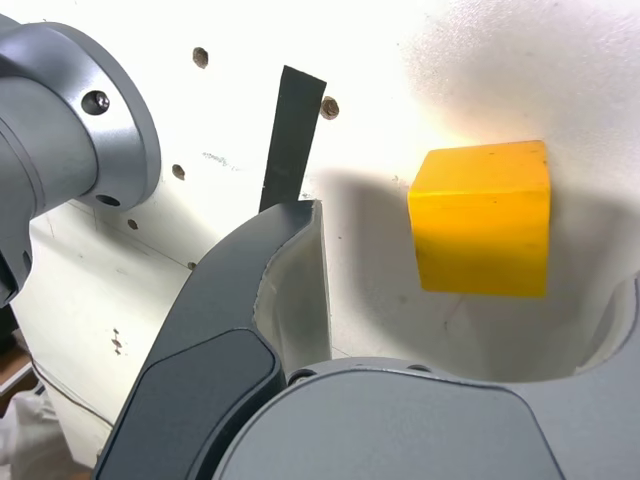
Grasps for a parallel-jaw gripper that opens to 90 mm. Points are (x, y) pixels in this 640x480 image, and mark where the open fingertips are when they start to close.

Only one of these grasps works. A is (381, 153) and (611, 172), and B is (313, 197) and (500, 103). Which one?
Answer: A

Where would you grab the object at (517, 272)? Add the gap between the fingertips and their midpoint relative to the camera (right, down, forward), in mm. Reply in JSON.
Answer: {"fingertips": [[402, 207], [582, 201]], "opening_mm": 63, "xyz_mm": [63, -14, 147]}

